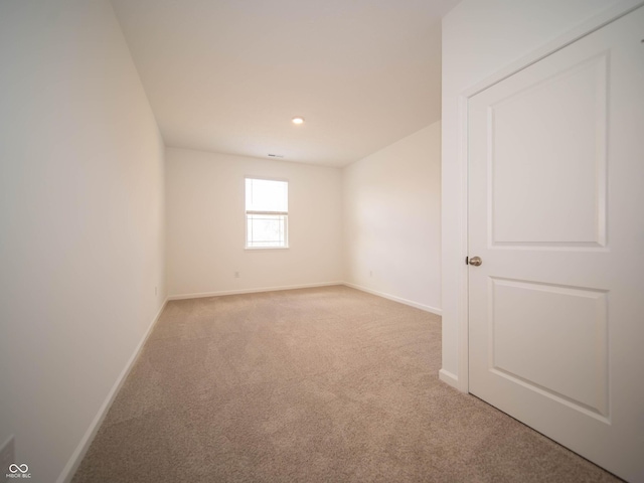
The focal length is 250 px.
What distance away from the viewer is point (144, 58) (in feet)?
7.33

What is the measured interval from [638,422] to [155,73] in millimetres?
4075

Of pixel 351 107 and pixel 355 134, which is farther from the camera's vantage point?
pixel 355 134

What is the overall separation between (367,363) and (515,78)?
2236 millimetres

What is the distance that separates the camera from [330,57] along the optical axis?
2.26 metres

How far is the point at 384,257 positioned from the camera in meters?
4.69

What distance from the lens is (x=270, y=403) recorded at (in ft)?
5.37

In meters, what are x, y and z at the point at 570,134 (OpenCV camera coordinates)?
(1.24, -0.54, 1.25)

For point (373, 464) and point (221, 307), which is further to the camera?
point (221, 307)

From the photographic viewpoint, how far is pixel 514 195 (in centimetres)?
147

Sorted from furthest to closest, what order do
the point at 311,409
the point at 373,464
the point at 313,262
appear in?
the point at 313,262 → the point at 311,409 → the point at 373,464

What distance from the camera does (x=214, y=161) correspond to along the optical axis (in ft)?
15.8

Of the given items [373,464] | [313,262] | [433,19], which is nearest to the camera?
[373,464]

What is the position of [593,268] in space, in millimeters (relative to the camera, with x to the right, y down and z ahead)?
(1284, 126, 1183)

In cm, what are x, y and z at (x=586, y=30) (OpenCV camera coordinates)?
(124, -99, 117)

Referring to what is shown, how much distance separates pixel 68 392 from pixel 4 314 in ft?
1.97

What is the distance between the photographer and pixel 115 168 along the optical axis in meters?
1.78

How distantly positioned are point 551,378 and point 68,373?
2.40 metres

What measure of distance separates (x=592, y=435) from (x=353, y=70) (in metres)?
3.04

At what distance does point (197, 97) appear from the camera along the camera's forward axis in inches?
113

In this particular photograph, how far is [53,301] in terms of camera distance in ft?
3.46

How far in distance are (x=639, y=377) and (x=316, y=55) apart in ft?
9.46

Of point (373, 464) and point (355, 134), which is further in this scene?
point (355, 134)
